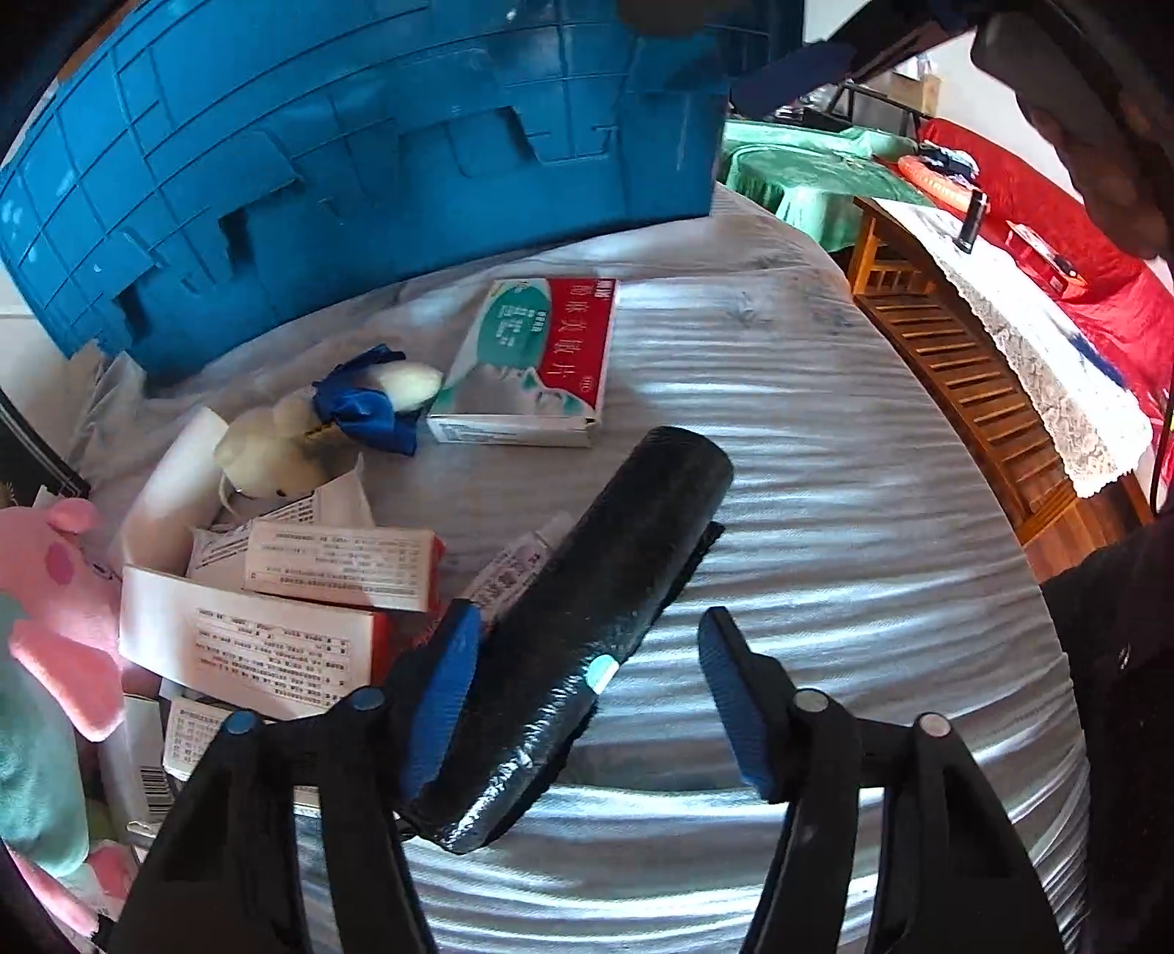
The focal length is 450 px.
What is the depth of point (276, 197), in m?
0.16
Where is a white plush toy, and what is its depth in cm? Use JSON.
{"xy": [271, 452], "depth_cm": 14.0}
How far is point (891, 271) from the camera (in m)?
1.24
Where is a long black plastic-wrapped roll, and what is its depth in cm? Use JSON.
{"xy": [548, 660], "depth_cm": 10.0}
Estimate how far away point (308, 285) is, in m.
0.24
